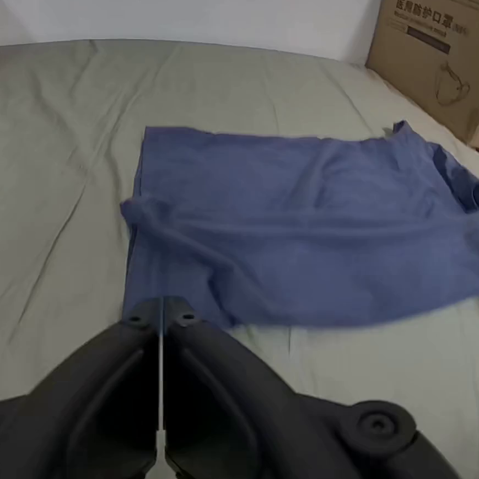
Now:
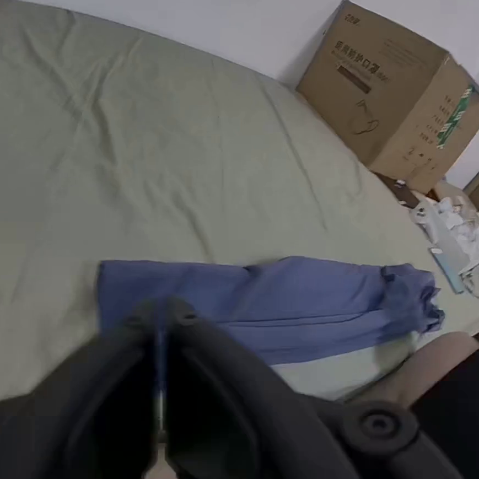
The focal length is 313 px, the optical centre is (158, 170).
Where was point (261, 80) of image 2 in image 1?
[324, 65]
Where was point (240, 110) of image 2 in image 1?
[304, 109]
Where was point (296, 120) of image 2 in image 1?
[375, 105]
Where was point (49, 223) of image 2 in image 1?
[26, 337]
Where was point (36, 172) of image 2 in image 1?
[19, 262]
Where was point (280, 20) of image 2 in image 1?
out of view
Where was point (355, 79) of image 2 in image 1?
[429, 38]
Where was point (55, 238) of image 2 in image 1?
[32, 360]
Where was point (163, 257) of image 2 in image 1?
hidden
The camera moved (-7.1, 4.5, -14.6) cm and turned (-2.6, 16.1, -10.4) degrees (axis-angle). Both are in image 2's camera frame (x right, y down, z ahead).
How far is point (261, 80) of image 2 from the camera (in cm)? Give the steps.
Same point in image 1: (324, 65)
Lens distortion: too large to triangulate
Estimated depth ≈ 120.2 cm
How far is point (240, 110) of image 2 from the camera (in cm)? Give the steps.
Same point in image 1: (304, 109)
Lens distortion: too large to triangulate
Estimated depth ≈ 81.7 cm
